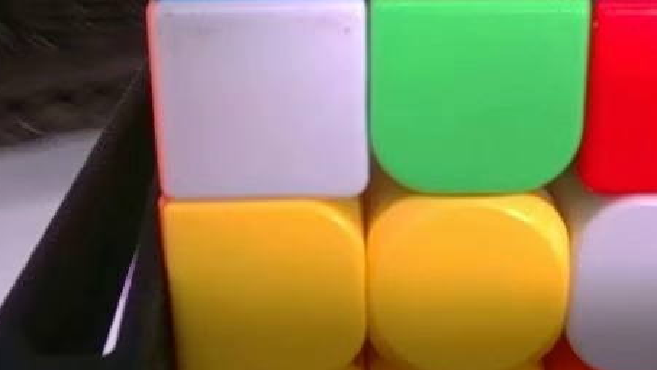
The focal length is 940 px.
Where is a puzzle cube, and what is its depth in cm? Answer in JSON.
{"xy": [470, 224], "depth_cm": 9.2}
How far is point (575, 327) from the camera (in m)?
0.096
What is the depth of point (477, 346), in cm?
9.6
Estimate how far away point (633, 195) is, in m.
0.092
